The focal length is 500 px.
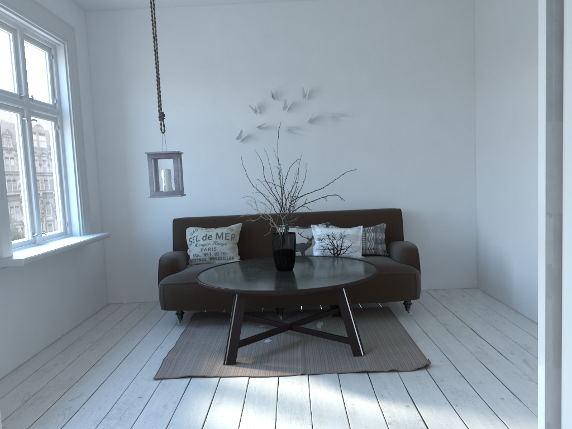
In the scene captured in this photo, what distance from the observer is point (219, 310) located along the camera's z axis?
14.6 feet

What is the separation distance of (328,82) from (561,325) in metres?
3.93

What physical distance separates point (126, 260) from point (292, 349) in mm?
2279

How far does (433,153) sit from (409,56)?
942 mm

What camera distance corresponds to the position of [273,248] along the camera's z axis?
11.5 ft

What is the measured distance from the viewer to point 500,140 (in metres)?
4.20

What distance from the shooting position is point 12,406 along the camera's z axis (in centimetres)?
268

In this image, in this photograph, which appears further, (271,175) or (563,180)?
(271,175)

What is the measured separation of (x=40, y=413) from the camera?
8.48 feet

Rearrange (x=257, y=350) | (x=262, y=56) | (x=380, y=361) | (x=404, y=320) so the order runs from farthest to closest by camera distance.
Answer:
(x=262, y=56), (x=404, y=320), (x=257, y=350), (x=380, y=361)

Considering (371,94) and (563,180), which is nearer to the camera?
(563,180)

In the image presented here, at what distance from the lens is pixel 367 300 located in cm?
391

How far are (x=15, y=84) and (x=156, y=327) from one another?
2.10 m

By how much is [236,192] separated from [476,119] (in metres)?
2.40

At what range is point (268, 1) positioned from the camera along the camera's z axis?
4627mm

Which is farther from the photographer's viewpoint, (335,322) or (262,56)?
(262,56)

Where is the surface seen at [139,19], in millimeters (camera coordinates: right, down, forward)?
(-1383, -1922, 4672)

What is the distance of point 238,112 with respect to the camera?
4.74 meters

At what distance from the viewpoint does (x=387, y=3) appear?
4.64 meters

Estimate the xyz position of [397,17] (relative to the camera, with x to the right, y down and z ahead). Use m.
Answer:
(1.05, -1.93, 4.65)

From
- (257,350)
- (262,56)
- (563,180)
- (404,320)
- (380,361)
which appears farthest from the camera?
(262,56)

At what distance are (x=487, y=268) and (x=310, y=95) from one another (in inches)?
91.5

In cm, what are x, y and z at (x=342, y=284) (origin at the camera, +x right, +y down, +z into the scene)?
(34, 37, 302)
